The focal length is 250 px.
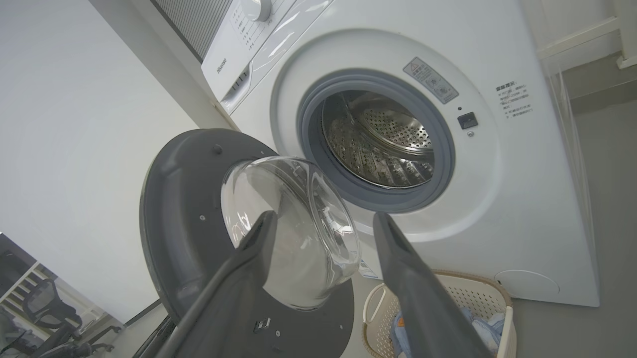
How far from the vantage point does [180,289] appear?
27.0cm

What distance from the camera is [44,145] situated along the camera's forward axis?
5.116ft

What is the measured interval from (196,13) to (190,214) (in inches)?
66.89

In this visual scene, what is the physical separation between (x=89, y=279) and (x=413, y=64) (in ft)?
8.869

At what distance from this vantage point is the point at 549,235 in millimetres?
397

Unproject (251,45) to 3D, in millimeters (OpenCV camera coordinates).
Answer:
(-128, -295, 473)

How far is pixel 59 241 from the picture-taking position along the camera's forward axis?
71.72 inches

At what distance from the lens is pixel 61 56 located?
138.2 centimetres

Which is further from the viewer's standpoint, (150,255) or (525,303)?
(525,303)

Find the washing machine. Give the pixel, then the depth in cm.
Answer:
(522, 149), 33.4 cm

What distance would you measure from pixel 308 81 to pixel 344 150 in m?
0.333

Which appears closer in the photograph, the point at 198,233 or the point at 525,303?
the point at 198,233

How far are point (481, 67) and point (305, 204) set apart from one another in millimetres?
317

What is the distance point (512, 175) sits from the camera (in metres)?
0.364

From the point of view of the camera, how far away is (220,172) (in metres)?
0.377

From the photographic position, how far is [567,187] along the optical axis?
1.093ft

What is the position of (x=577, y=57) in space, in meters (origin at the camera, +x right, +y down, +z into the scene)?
(1.021, -0.552, 0.904)

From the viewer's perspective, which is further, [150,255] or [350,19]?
[350,19]
